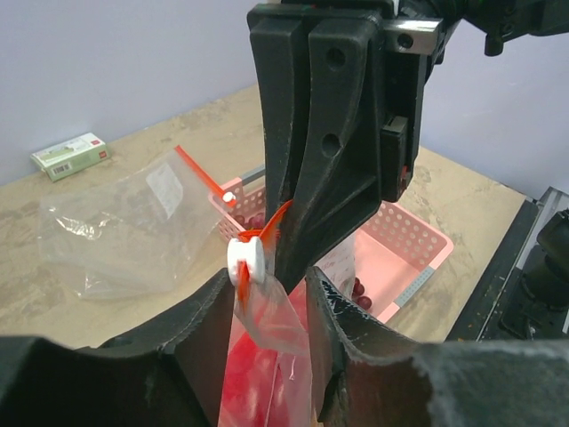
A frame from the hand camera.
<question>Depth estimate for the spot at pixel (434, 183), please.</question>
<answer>Close to 0.693 m.</answer>
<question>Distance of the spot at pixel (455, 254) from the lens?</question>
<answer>Looks like 0.565 m.</answer>
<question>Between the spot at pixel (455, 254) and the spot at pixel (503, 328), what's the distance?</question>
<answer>Just about 0.132 m.</answer>
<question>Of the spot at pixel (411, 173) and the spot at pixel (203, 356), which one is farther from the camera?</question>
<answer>The spot at pixel (411, 173) is farther.</answer>
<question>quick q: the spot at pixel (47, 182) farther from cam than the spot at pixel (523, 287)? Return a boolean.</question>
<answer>true</answer>
